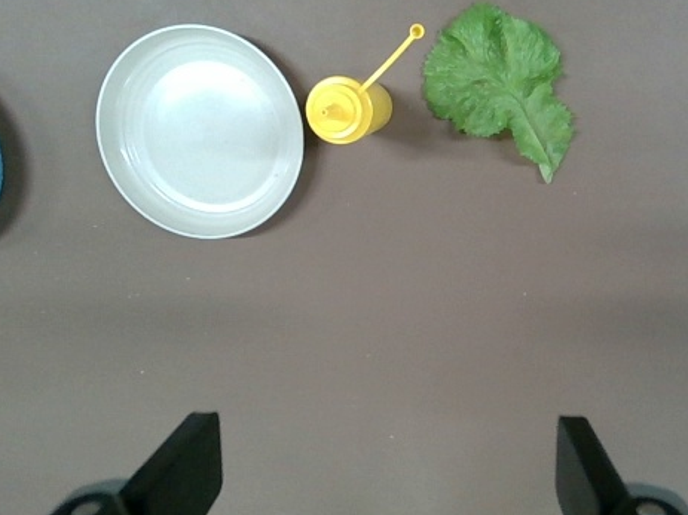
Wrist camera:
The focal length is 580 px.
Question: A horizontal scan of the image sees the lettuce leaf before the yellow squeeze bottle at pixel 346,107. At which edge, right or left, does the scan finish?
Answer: Left

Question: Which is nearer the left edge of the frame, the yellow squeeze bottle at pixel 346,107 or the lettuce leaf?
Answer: The yellow squeeze bottle

